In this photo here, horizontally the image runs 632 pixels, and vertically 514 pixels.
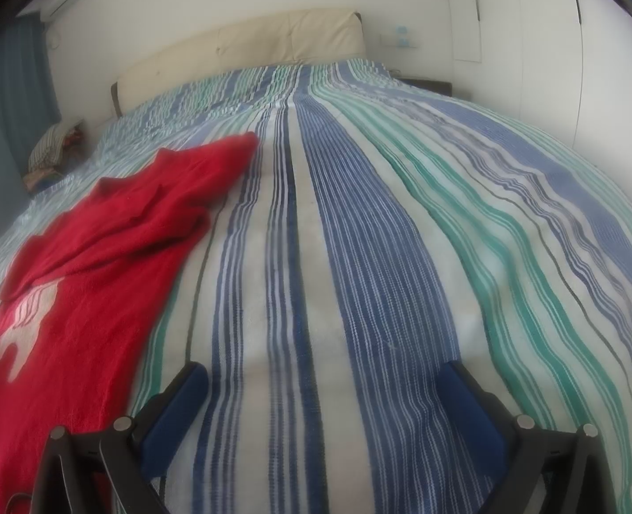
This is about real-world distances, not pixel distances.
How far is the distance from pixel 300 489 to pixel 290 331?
0.203 ft

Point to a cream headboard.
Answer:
(247, 52)

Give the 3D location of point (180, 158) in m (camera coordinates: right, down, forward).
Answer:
(-0.169, -0.128, 0.298)

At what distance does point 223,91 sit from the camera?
1.172m

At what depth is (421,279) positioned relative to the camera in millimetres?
118

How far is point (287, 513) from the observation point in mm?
52

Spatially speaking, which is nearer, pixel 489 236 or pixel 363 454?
pixel 363 454

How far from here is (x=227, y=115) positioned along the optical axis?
806 mm

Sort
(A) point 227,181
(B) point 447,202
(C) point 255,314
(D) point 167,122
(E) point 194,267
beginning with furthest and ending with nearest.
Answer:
(D) point 167,122
(A) point 227,181
(B) point 447,202
(E) point 194,267
(C) point 255,314

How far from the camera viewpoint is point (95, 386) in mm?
90

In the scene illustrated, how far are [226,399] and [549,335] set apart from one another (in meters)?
0.136

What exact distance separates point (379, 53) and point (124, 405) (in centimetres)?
202.6

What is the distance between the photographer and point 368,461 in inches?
2.50

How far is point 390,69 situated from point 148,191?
1863 millimetres

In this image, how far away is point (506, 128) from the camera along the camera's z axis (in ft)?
0.864

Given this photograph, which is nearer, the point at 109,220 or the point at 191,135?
the point at 109,220

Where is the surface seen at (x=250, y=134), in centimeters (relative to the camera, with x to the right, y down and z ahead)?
(-6.5, -12.4, 25.0)

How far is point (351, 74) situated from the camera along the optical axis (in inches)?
41.87
